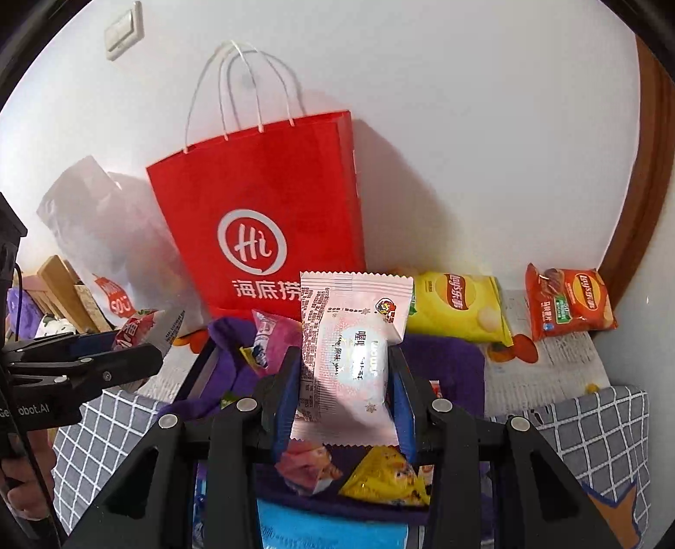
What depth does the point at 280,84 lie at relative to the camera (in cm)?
25.1

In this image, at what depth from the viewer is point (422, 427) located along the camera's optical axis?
0.07m

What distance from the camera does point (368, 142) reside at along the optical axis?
0.956 ft

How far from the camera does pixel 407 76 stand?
0.754 ft

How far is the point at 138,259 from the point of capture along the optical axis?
29.3 centimetres

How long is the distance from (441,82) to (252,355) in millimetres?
379

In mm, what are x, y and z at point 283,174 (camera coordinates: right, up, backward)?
(-47, 89, -221)

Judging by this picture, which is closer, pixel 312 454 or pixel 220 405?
pixel 312 454

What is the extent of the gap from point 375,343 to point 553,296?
36.6 centimetres

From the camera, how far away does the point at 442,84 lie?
228 millimetres

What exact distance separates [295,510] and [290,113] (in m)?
0.40

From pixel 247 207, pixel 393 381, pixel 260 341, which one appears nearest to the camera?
pixel 393 381

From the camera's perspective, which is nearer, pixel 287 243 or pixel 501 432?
pixel 501 432

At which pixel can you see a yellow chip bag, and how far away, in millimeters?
(456, 312), 315 millimeters

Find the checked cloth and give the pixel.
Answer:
(599, 429)

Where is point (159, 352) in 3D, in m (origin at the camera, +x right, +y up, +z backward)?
(-0.101, -0.043, -0.122)

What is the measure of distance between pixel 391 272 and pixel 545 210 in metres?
0.26

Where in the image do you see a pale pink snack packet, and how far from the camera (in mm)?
(348, 355), 99 mm

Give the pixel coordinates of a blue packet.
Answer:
(330,534)

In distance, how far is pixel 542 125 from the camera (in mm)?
223

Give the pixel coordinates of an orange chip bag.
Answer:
[569,303]

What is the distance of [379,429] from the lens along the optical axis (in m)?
0.09
